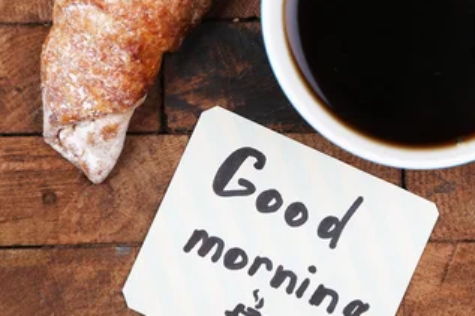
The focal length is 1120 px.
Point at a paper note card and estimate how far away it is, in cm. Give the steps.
Position in the image: (280, 255)
Edges: (164, 201), (394, 309)
Size in pixels = √((394 - 164)² + (309 - 201)²) = 254 px
Actual size ≈ 8.6 cm
Depth = focal length · actual size / size in pixels = 1120 · 8.6 / 254 = 37.9 cm
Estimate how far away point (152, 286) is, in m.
0.380
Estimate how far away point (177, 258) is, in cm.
37.9
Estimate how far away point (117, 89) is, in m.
0.348
